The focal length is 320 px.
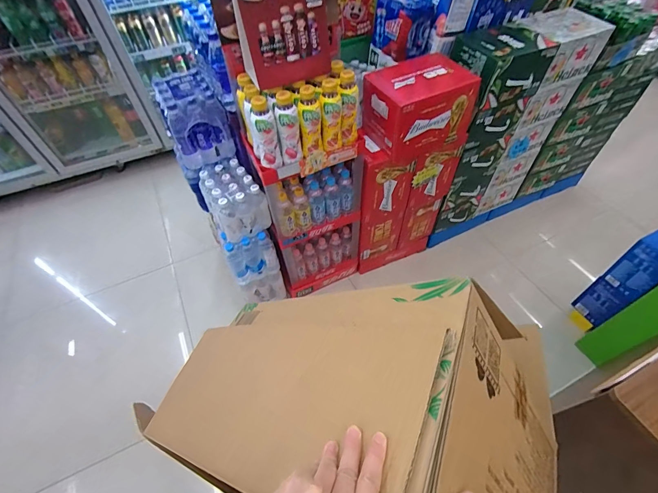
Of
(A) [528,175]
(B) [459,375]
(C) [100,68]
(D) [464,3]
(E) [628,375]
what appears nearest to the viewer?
(B) [459,375]

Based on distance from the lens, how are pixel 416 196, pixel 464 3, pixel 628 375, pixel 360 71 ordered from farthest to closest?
pixel 416 196, pixel 360 71, pixel 464 3, pixel 628 375

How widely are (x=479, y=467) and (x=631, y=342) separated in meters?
1.22

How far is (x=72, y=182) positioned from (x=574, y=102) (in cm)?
262.1

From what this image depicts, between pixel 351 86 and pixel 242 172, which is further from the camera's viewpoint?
pixel 242 172

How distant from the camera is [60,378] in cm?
162.3

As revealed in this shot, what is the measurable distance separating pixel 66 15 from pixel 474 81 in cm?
200.2

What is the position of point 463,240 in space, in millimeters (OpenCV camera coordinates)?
(712, -34, 1720)

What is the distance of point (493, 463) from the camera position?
1.157 ft

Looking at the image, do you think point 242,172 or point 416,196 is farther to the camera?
point 416,196

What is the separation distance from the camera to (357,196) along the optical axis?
4.016 feet

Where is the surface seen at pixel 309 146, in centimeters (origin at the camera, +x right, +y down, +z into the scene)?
(-5.9, -29.8, 96.0)

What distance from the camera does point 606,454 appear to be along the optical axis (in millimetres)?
654

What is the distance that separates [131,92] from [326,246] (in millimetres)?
1578

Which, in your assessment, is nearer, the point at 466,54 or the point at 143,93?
the point at 466,54

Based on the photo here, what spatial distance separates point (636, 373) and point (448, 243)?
1.16m

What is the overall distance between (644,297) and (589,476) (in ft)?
2.25

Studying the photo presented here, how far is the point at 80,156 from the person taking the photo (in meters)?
1.85

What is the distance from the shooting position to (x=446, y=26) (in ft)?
3.59

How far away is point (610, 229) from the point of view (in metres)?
2.07

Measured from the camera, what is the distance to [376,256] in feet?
5.19

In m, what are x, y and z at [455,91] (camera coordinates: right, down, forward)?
(0.390, -0.478, 1.001)

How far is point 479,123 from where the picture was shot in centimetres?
117.3
